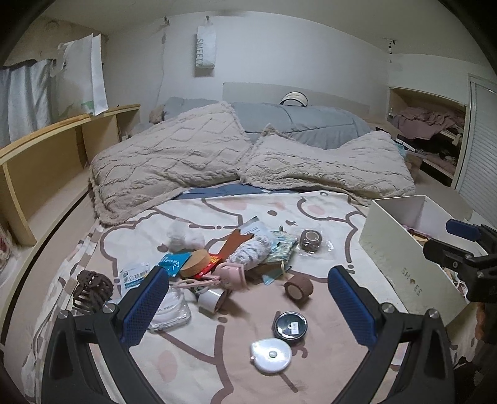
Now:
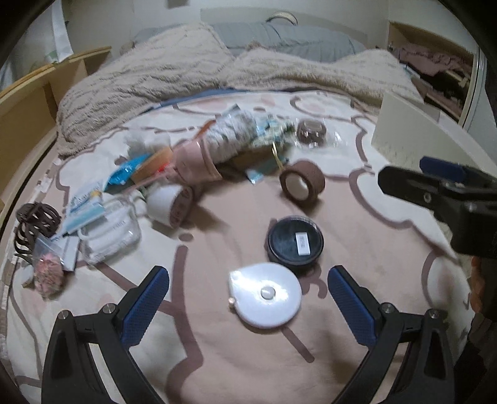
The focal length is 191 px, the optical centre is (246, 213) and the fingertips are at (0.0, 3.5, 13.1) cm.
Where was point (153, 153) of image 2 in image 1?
[192, 252]
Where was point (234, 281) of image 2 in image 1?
[254, 348]
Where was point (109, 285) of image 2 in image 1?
[168, 345]
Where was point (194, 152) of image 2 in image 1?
[235, 274]
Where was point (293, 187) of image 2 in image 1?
[292, 292]
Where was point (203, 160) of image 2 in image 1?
[240, 280]
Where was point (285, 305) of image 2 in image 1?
[282, 360]
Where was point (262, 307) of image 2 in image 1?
[269, 361]
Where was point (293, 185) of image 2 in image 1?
[292, 291]
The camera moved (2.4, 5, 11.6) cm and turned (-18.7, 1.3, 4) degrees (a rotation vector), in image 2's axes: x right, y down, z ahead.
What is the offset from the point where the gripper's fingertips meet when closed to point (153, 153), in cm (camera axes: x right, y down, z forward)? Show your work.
Same point in image 1: (192, 252)
Lens distortion: too large to triangulate
Estimated depth ≈ 24.5 cm
Right of the camera ≈ -13.6 cm
Down from the camera ≈ -8.7 cm
From the fingertips = (right, down, depth) - fingertips = (-13.6, -8.7, 24.5) - (0.0, 3.5, 13.1) = (-13.6, -12.2, 11.4) cm
Is that point where the fingertips would close? no
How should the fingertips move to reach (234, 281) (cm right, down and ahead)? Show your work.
Same point in image 1: (254, 348)
Lens distortion: too large to triangulate
Estimated depth ≈ 13.5 cm
Right of the camera ≈ -0.9 cm
Down from the camera ≈ 5.1 cm
From the fingertips = (right, down, depth) - fingertips = (-0.9, 5.1, 13.5) - (0.0, 3.5, 13.1) = (-0.9, 1.6, 0.4) cm
Is that point where the fingertips would close? maybe
